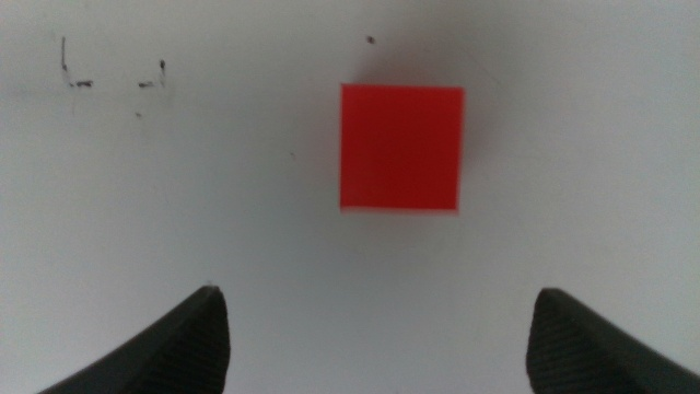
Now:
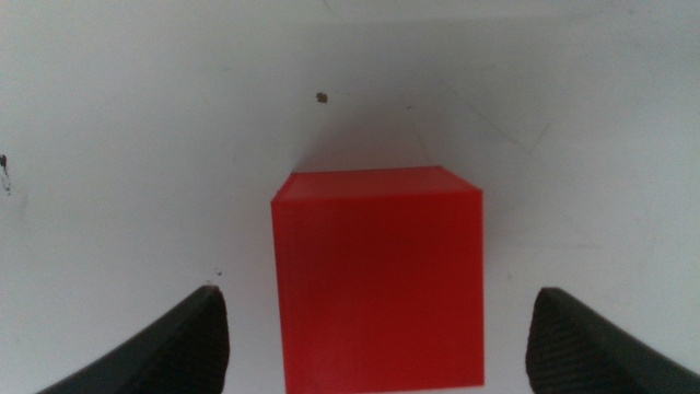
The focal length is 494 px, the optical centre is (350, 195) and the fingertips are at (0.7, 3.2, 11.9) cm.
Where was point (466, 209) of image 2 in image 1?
[456, 104]
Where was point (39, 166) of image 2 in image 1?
[185, 70]
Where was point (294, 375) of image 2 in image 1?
[348, 191]
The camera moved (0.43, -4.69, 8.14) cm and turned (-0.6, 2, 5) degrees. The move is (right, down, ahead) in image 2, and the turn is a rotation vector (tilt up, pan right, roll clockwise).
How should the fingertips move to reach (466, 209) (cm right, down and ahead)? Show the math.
In image 1: (456, 104)
Lens distortion: small
Corrected for the turn = (456, 104) rotated by (0.6, -2, -5) degrees = (430, 91)
Shift in y = 91 − 209 = -118 px
Pixels from centre = 91 − 195 = -104 px
Depth = (focal length × move down − pixels from centre × move ahead) / shift = (494 × (-4.69) − (-104) × 8.14) / (-118) = (-2316.86 − (-846.56)) / (-118) = -1470.3 / (-118) = 12.5 cm
Right of the camera = (x − centre x) × depth / focal length = (466 − 350) × 12.5 / 494 = 2.9 cm
Down from the camera = (y − centre y) × depth / focal length = (209 − 195) × 12.5 / 494 = 0.4 cm
From the fingertips = (right, down, depth) − fingertips = (2.9, 0.4, 12.5) − (0.7, 3.2, 11.9) = (2.2, -2.8, 0.6) cm
Would closing now pinch that exact spot? no
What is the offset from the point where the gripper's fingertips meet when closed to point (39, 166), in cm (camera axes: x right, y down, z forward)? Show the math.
In image 1: (185, 70)
Lens distortion: small
Corrected for the turn = (185, 70) rotated by (0.6, -2, -5) degrees = (154, 79)
Shift in x = 154 − 39 = 115 px
Pixels from centre = 154 − 350 = -196 px
Depth = (focal length × move right − pixels from centre × move ahead) / shift = (494 × 0.43 − (-196) × 8.14) / 115 = (212.42 − (-1595.44)) / 115 = 1807.86 / 115 = 15.7 cm
Right of the camera = (x − centre x) × depth / focal length = (39 − 350) × 15.7 / 494 = -9.9 cm
Down from the camera = (y − centre y) × depth / focal length = (166 − 195) × 15.7 / 494 = -0.9 cm
From the fingertips = (right, down, depth) − fingertips = (-9.9, -0.9, 15.7) − (0.7, 3.2, 11.9) = (-10.6, -4.1, 3.8) cm
Would closing now pinch that exact spot? no
